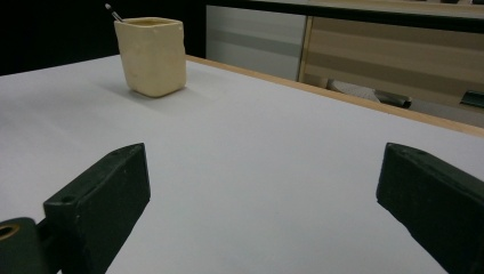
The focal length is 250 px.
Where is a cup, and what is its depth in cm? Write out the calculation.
Position in the image: (152, 55)
Edge pixels: (122, 59), (184, 53)
Size in pixels = √((184 - 122)² + (59 - 53)²) = 62 px
Real size ≈ 9.4 cm
Distance = focal length · real size / size in pixels = 250 · 9.4 / 62 = 37.9 cm
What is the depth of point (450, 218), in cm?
6.2
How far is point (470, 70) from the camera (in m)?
1.106
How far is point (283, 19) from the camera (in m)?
1.437
